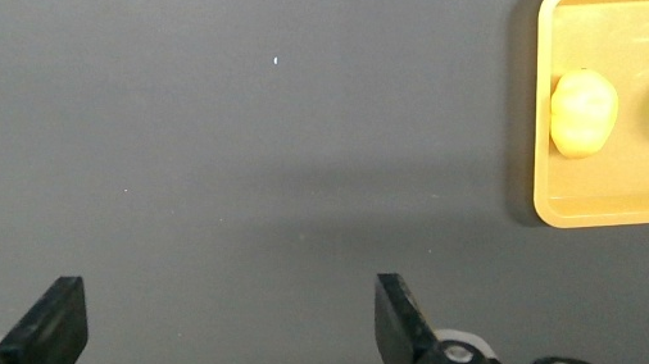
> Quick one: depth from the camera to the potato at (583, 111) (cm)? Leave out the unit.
48.4
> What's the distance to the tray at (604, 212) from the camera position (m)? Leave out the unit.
0.534
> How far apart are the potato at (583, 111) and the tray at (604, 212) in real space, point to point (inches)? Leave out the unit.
5.2
